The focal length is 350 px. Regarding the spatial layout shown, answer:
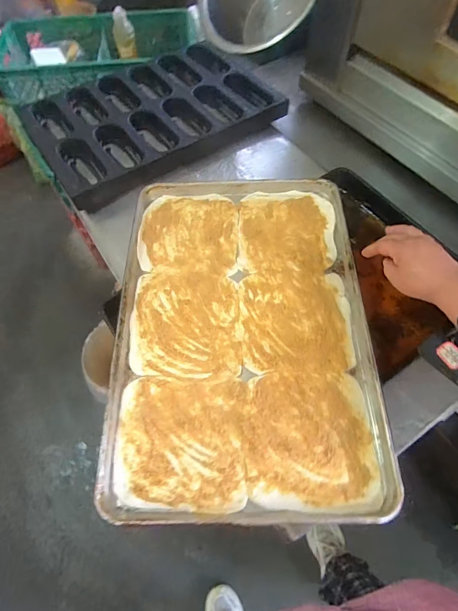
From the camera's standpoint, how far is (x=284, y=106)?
0.932 meters

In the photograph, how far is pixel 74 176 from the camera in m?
0.858

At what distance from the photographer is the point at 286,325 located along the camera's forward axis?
598 millimetres

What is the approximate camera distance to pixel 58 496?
1.192 metres

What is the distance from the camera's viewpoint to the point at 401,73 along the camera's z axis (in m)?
0.782

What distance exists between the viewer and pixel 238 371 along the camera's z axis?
561mm

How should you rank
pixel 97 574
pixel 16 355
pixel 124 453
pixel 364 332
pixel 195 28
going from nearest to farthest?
pixel 124 453
pixel 364 332
pixel 97 574
pixel 195 28
pixel 16 355

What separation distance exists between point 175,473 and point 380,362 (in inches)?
15.19

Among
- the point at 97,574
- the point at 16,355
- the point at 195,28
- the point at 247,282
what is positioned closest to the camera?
the point at 247,282

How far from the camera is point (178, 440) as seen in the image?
0.517m

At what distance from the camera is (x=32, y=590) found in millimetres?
1071

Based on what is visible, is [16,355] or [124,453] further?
[16,355]

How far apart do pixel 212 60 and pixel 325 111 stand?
386 mm

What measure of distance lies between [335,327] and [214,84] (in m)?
0.764

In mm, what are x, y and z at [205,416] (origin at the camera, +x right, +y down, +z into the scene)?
(-36, 166, 531)

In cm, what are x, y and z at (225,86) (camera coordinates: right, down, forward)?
(-1.0, -59.0, 95.7)

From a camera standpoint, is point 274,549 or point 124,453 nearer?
point 124,453

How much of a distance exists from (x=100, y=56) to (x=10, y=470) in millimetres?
1510

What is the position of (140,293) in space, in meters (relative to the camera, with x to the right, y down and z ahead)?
(-0.158, -0.022, 0.637)

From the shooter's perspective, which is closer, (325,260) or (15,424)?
(325,260)

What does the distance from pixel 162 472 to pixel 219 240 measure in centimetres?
41.4

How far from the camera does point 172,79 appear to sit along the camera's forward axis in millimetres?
1004

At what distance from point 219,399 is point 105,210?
1.782 feet
